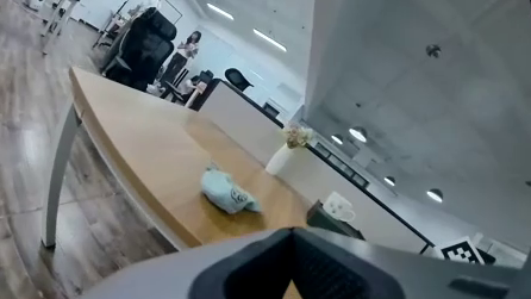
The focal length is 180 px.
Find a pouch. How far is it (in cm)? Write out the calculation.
Position in the image: (229, 191)
Endpoints: (203, 172), (243, 210)
Size in pixels = sqrt((243 - 203)^2 + (210 - 172)^2) = 55 px
Physical size ≈ 11.5 cm
Distance from the camera = focal length * physical size / size in pixels = 180 * 11.5 / 55 = 37.6 cm
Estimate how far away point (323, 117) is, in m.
6.28
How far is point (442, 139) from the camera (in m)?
3.75
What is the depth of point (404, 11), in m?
2.07
